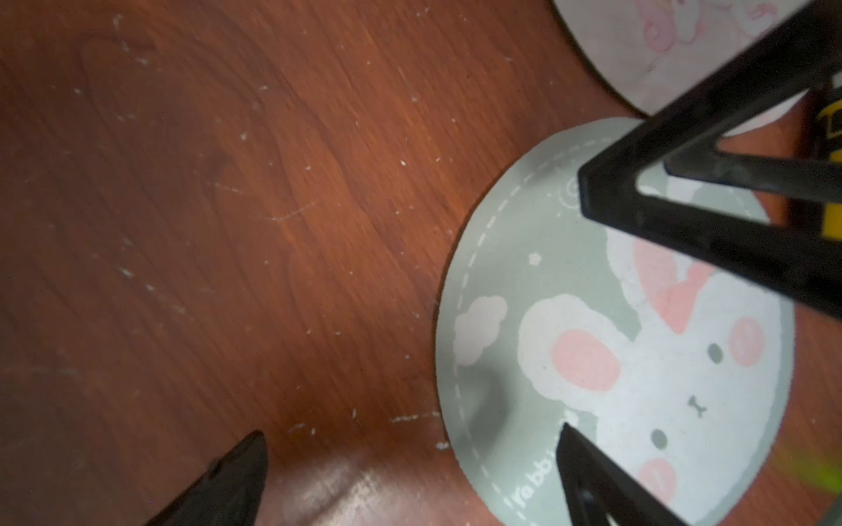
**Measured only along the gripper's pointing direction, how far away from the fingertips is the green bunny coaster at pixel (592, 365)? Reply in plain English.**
About 3.1 cm.

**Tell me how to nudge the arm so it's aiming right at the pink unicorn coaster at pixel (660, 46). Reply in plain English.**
You'd go 11.0 cm to the right and 11.2 cm up.

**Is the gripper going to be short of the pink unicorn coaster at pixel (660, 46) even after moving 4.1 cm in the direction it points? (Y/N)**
Y

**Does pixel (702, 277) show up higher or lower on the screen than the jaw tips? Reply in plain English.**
Pixel (702, 277) is higher in the photo.

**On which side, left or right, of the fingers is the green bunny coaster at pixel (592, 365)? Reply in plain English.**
It's right for the green bunny coaster at pixel (592, 365).

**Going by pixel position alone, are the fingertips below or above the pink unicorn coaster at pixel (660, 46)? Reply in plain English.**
In the shot, the fingertips are below the pink unicorn coaster at pixel (660, 46).

